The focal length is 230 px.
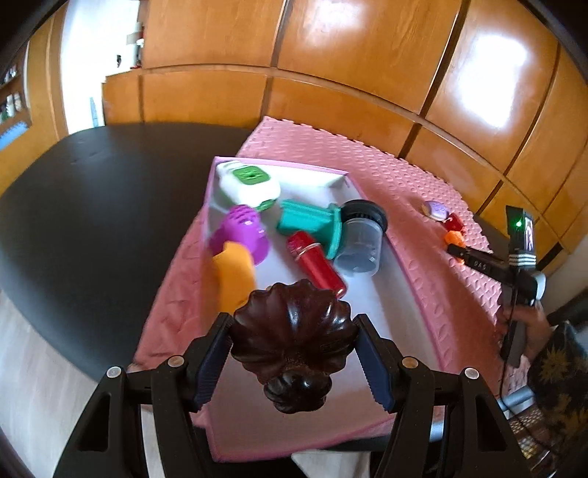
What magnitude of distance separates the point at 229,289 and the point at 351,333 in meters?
0.093

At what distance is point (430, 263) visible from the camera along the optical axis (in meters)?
0.282

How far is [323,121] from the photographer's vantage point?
1.598 feet

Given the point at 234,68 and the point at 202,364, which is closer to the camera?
the point at 202,364

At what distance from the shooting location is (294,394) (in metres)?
0.081

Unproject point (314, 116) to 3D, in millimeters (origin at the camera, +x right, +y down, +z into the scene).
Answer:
(53, -346, 479)

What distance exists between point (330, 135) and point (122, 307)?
20.87 inches

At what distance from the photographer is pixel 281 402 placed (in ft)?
0.271

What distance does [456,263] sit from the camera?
11.91 inches

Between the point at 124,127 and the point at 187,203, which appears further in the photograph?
the point at 124,127

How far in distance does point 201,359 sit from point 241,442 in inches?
3.59

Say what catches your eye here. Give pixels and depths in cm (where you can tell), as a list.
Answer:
- dark table [91, 202]
- dark brown fluted wooden bowl [294, 331]: 9.8 cm
- pink box [415, 283]
- red cylinder [316, 265]: 19.5 cm
- grey jar [360, 239]: 20.0 cm

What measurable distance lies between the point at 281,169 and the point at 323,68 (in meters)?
0.338

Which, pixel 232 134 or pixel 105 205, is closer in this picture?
pixel 105 205

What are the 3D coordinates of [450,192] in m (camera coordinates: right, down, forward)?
(0.444, -0.181, 0.503)

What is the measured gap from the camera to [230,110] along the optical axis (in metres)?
0.476

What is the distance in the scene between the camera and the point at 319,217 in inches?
8.47

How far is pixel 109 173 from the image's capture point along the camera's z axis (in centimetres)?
29.1
